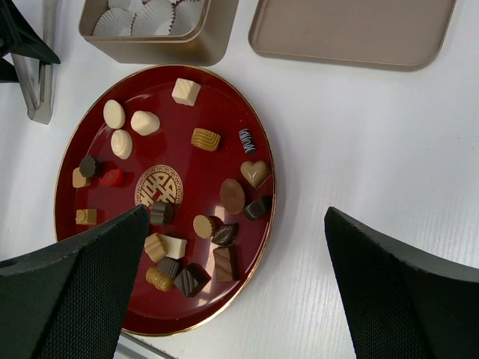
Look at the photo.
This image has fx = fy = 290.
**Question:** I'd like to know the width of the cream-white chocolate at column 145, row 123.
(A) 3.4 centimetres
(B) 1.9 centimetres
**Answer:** A

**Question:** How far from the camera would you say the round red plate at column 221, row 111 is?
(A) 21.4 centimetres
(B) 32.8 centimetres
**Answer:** B

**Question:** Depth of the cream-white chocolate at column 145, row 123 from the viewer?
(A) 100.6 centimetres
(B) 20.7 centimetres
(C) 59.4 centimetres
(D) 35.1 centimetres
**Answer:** D

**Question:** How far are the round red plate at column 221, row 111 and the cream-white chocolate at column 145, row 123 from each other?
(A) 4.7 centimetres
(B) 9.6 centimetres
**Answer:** B

